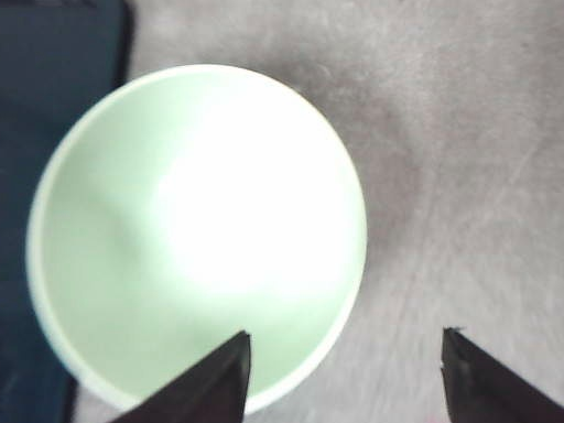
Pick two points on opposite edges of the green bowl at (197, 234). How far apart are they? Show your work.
True span ≈ 14.1 cm
Edge pixels: (28, 236), (366, 241)
Span in pixels = √((366 − 28)² + (241 − 236)²) = 338 px
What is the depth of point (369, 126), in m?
0.243
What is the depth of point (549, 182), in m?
0.229
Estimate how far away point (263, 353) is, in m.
0.215
